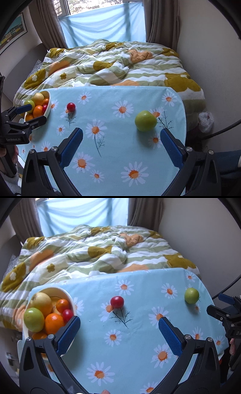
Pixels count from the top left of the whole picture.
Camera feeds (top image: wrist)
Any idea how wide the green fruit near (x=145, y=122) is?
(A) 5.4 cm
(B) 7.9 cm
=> A
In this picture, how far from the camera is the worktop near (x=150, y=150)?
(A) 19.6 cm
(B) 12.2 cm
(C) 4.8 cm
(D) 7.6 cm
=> A
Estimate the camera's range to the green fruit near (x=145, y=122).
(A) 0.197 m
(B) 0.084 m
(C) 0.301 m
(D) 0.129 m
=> A
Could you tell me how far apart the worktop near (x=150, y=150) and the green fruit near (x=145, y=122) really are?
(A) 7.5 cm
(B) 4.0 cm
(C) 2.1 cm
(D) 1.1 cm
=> A
